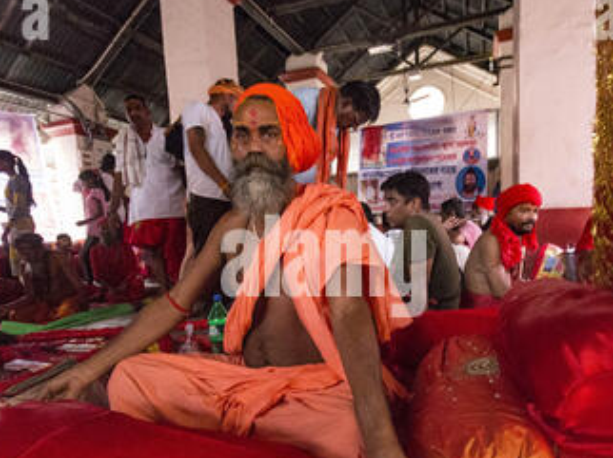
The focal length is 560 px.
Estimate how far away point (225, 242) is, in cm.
136.5
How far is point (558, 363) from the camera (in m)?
0.89
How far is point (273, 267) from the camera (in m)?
1.19
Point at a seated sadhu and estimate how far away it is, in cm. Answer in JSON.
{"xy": [280, 327], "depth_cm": 126.6}
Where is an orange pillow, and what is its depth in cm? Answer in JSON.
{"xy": [476, 438], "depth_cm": 91.8}
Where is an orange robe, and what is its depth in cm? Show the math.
Position in the image: (276, 390)
Edge pixels: (219, 428), (364, 219)
Span in pixels = sqrt((364 - 219)^2 + (428 - 219)^2) = 254 px
Physical span ≈ 52.7 cm
Distance from the camera = focal length * physical span / span in pixels = 560 * 52.7 / 254 = 116.2 cm
